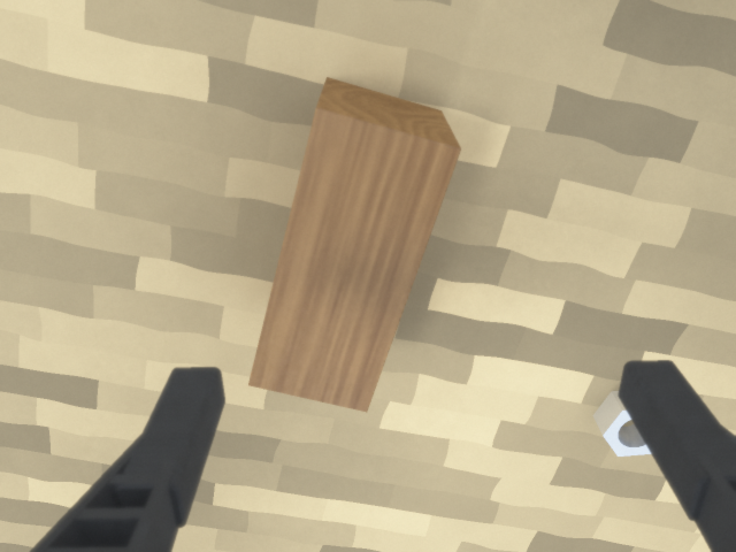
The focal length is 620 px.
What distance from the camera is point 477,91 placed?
0.217 m

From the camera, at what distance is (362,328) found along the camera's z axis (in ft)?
0.654

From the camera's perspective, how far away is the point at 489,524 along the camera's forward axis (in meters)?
0.312

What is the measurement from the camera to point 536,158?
0.746 feet

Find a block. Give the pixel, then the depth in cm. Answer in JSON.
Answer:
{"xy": [352, 244], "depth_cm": 18.6}

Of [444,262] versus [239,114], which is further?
[444,262]

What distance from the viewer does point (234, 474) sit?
296 millimetres

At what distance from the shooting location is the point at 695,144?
22.5cm

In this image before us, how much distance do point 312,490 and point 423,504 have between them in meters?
0.055

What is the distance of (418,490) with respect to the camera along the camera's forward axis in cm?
30.1

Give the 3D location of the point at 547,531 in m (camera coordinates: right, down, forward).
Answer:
(0.091, 0.129, 0.314)

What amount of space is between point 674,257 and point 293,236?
156mm

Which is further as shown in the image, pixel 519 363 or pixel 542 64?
pixel 519 363

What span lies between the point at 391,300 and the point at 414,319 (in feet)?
0.213

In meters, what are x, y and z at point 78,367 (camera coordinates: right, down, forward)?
(-0.125, 0.039, 0.268)

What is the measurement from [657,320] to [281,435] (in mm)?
171

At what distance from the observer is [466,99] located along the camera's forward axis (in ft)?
0.715

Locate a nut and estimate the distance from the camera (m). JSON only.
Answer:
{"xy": [611, 424], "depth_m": 0.266}

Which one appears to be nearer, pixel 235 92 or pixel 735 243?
pixel 235 92
